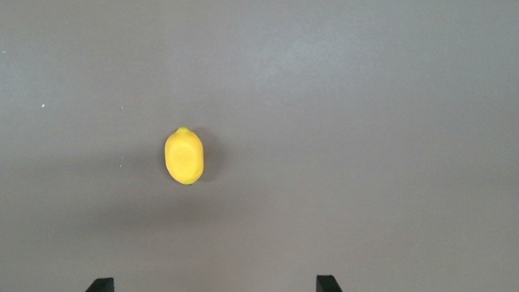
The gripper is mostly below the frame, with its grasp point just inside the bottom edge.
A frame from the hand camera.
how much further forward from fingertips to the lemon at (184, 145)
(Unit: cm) 36.4
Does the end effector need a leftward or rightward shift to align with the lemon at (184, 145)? left
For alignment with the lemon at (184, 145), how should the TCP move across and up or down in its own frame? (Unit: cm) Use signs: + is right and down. (-6.8, -3.7)
